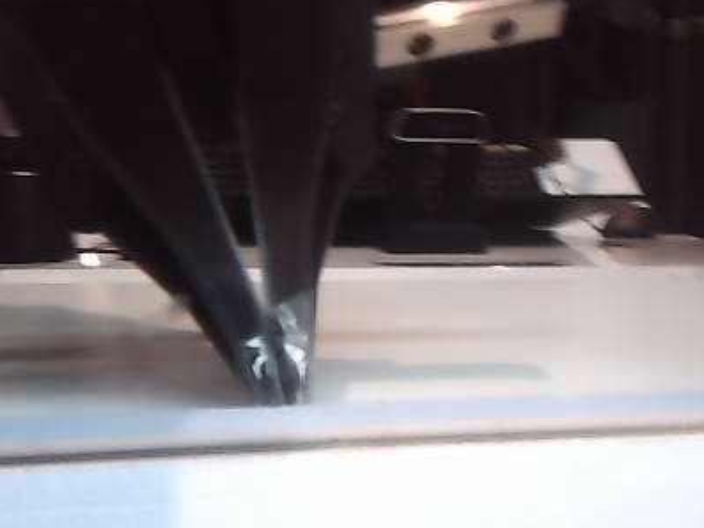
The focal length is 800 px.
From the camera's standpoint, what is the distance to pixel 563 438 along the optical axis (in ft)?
0.394

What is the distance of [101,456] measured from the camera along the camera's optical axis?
0.113 m

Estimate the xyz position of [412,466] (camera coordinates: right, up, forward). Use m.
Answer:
(0.009, -0.029, 0.114)

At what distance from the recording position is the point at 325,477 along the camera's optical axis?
11.2 cm

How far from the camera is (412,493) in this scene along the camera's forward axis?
0.114 meters

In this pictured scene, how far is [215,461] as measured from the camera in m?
0.110

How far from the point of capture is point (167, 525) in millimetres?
108

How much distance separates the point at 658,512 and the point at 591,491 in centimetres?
1.1

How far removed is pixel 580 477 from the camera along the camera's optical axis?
118 millimetres

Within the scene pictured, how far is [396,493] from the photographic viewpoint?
4.46 inches

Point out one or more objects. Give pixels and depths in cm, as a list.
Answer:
- plate [509, 518]: 11.5 cm

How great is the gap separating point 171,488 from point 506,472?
0.048 metres

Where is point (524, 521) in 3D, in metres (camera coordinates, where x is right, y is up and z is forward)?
(0.025, -0.038, 0.116)
